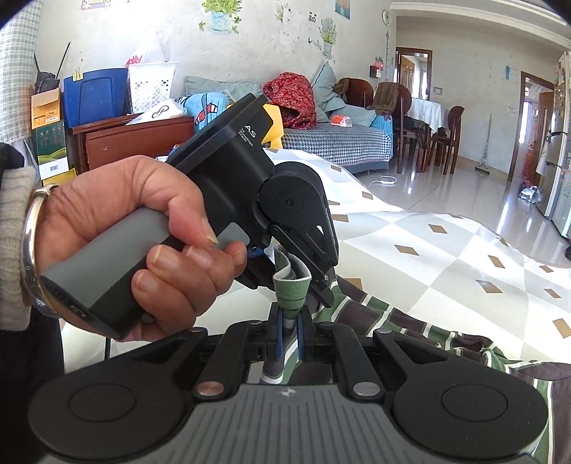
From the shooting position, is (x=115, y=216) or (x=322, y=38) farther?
(x=322, y=38)

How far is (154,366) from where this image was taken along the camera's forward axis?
0.060 metres

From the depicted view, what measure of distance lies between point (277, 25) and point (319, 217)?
6.956ft

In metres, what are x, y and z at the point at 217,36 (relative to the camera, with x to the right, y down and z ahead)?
(-0.431, -1.322, 1.229)

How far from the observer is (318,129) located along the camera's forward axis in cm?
143.0

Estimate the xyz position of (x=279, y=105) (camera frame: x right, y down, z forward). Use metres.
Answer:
(-0.042, -0.815, 1.373)

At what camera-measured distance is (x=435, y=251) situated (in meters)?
0.466

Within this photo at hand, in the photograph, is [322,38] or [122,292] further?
[322,38]

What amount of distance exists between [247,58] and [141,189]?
6.083 feet

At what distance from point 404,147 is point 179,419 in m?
2.633

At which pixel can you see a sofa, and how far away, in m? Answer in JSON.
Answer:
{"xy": [338, 136], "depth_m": 1.517}

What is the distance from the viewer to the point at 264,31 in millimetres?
1441

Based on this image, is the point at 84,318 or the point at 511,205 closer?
the point at 84,318

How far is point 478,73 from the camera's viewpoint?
2837mm

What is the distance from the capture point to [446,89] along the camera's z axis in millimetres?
3306

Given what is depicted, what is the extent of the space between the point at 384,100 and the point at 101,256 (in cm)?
243.7

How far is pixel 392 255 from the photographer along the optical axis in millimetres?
418

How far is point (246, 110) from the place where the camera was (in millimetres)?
148
